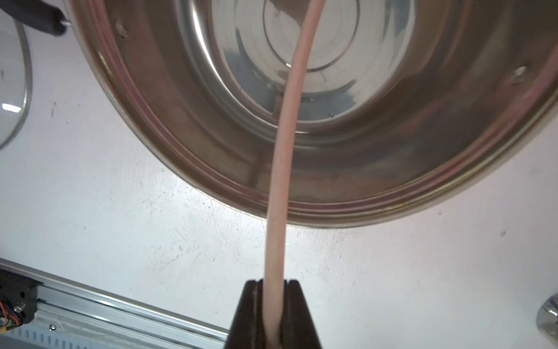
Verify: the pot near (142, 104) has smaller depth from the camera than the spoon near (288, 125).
no
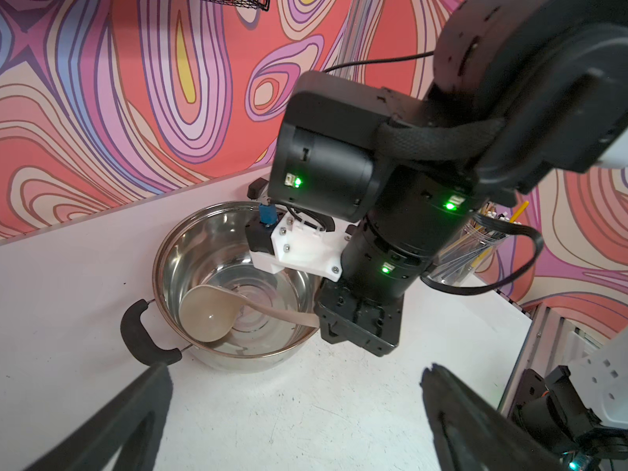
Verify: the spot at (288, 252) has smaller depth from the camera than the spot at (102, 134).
yes
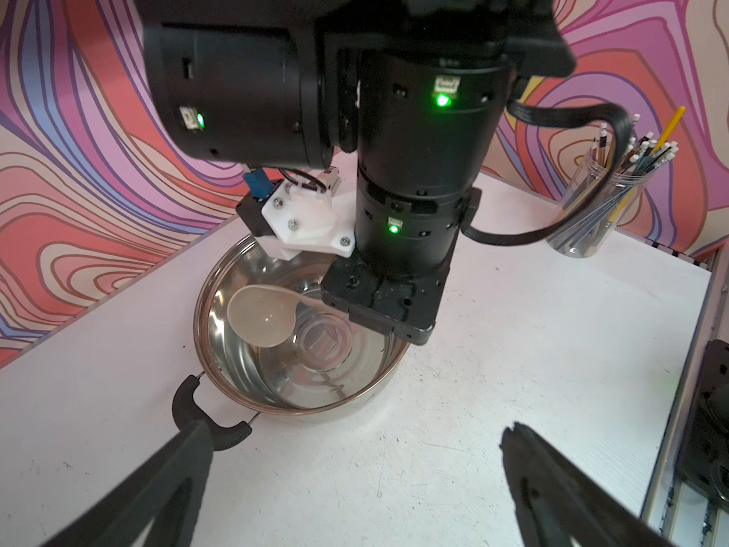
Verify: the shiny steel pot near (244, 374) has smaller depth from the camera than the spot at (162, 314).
yes
